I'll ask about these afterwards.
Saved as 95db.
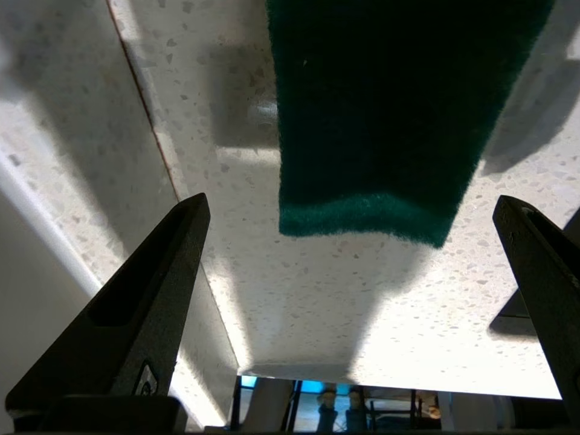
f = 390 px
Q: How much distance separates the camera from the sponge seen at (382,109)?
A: Approximately 11.9 centimeters.
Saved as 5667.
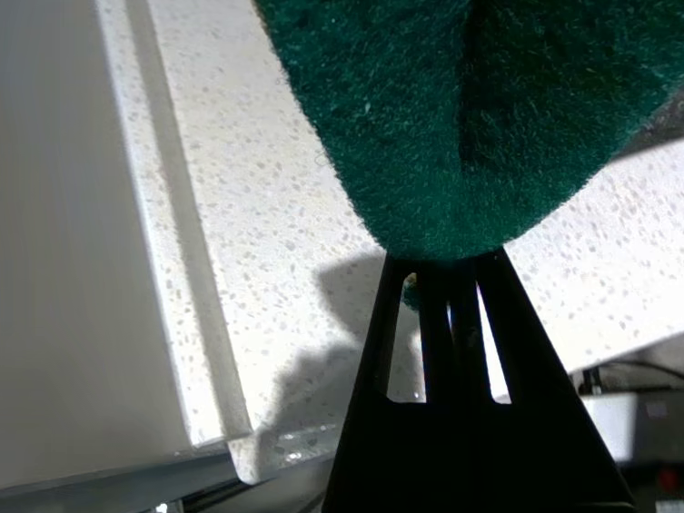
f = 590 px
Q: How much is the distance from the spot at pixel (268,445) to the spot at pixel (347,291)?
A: roughly 8.8 centimeters
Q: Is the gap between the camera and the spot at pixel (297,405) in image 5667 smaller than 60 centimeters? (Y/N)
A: Y
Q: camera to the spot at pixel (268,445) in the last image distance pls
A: 30.4 centimeters from the camera.
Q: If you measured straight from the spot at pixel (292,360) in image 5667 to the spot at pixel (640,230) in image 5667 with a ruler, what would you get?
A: About 19.9 centimeters apart.
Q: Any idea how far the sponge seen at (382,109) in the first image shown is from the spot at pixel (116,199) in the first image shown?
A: Just about 8.5 centimeters.
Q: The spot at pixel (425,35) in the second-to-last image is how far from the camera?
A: Somewhere near 10.1 centimeters.
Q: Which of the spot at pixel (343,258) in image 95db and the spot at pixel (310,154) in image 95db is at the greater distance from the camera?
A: The spot at pixel (343,258) in image 95db is further.
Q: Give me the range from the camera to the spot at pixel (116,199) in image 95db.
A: About 12.2 centimeters from the camera.
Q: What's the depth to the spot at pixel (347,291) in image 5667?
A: The depth is 31.8 centimeters.
